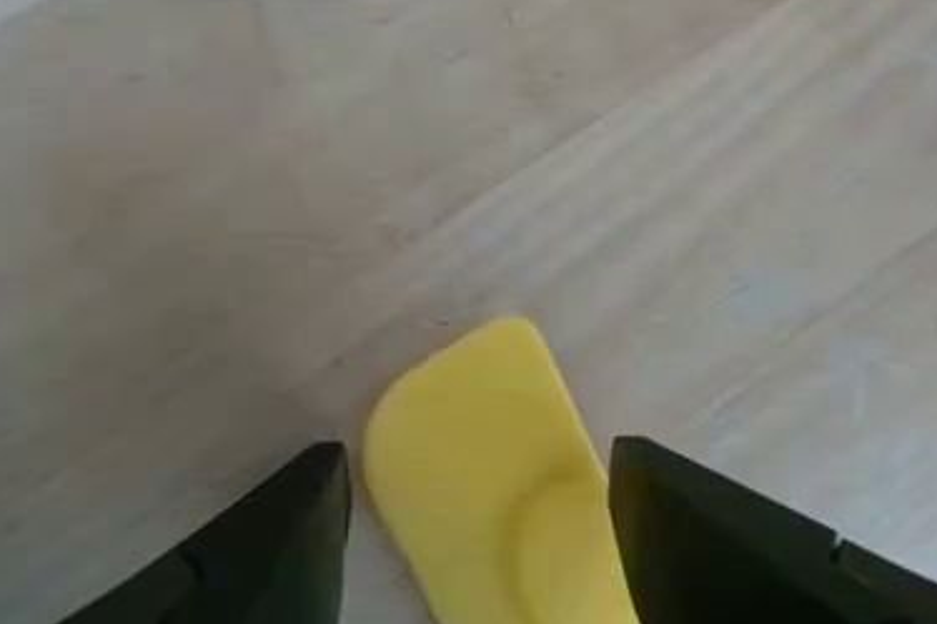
The distance separating the small yellow spatula at (484, 477) from the fingertips is 0.6 cm.
